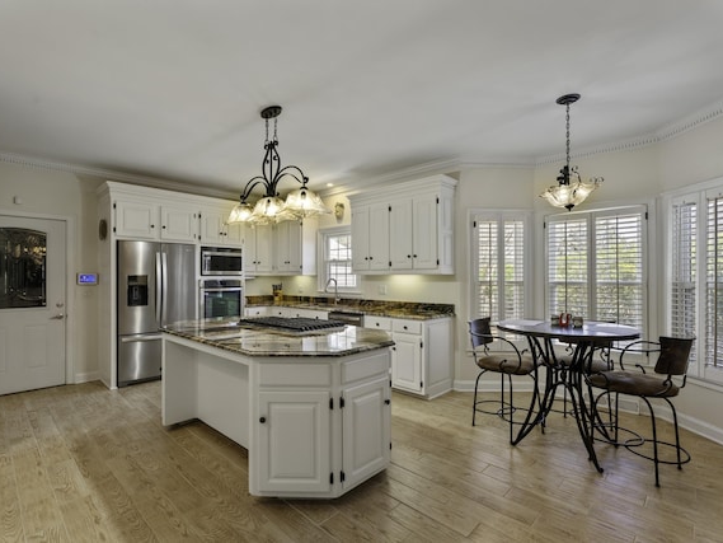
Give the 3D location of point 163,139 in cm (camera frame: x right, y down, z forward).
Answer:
(-191, -127, 374)

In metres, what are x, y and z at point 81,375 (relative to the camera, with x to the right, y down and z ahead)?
(-3.36, 1.25, 4.63)

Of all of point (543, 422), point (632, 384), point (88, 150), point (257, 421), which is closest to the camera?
point (257, 421)

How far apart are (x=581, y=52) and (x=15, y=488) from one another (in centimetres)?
435

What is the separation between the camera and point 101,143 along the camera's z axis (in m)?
3.82

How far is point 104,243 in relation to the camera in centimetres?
459

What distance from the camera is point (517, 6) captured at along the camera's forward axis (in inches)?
78.3

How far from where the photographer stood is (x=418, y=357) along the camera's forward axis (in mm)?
4128

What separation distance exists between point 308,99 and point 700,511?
3561mm

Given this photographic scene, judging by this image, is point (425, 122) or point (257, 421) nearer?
point (257, 421)

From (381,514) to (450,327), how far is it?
258 cm

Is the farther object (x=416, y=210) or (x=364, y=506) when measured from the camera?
(x=416, y=210)

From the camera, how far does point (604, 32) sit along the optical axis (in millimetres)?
2199

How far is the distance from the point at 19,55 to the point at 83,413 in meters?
2.99

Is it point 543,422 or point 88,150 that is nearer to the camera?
point 543,422

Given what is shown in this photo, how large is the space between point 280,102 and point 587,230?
3.26 meters

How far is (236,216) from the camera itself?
3269 millimetres

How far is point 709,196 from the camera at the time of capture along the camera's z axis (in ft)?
10.7

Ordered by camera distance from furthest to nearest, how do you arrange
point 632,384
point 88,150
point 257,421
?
point 88,150, point 632,384, point 257,421

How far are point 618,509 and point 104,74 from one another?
4.11 m

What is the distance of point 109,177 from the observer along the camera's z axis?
484cm

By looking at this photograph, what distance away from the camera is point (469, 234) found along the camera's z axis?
447 cm

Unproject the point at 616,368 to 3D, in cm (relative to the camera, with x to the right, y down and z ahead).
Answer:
(247, 94, 388)
